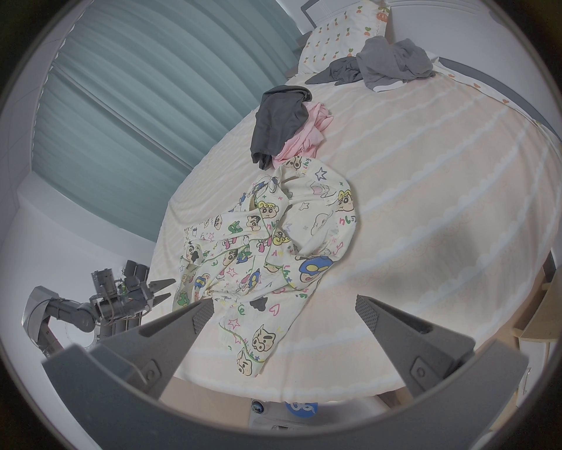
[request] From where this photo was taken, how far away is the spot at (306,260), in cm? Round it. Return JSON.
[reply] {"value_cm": 20}
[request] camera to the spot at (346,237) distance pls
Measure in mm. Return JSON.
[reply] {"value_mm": 207}
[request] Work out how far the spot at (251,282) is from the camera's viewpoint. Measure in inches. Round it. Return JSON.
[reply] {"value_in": 11}
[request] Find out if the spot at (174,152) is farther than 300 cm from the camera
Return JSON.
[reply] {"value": false}
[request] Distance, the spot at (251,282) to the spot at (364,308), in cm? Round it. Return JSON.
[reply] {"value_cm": 22}
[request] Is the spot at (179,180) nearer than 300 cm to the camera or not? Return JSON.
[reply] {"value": true}
